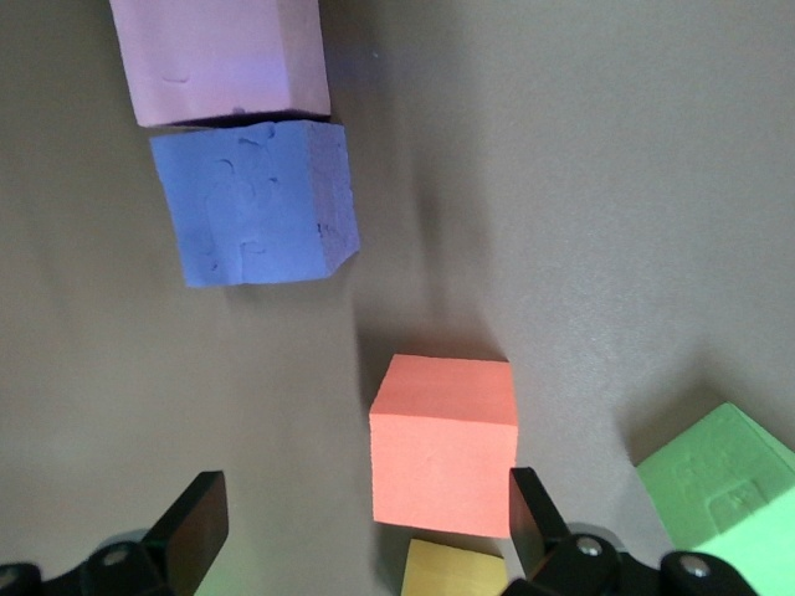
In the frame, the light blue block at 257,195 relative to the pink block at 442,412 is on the left.
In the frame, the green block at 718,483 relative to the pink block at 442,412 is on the right.
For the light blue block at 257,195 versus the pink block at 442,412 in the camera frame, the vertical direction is up.
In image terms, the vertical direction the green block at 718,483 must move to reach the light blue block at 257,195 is up.
